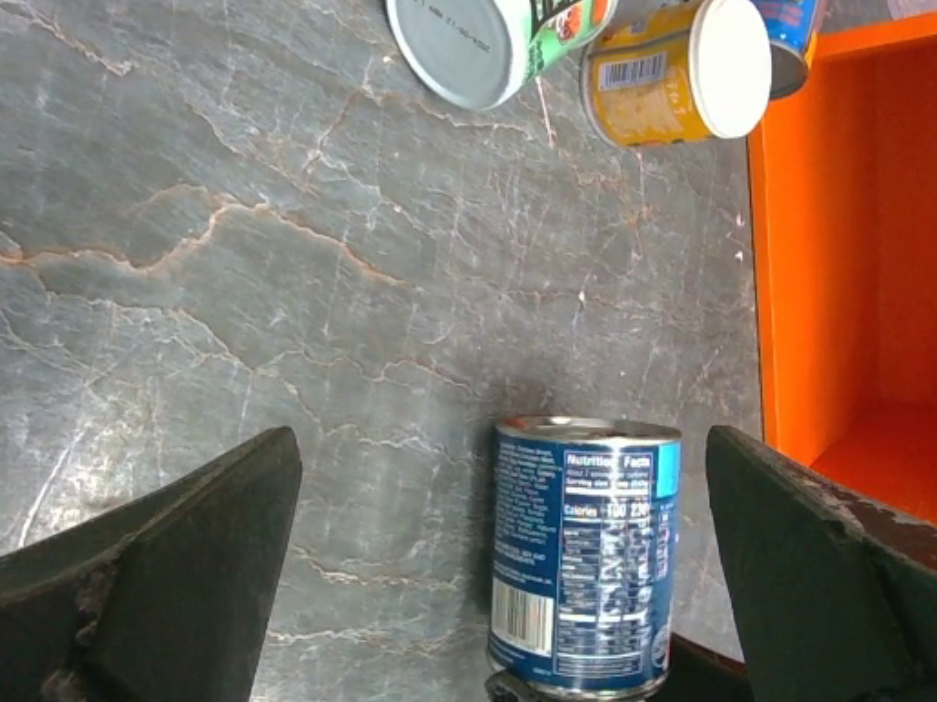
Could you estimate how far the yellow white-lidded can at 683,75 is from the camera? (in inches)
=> ~12.8 in
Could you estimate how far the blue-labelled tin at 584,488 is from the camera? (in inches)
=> ~11.2 in
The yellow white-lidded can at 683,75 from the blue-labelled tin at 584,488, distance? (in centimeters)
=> ~19.2 cm
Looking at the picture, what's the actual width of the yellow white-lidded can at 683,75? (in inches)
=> ~2.5 in
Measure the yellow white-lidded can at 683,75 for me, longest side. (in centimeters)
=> ~9.4 cm
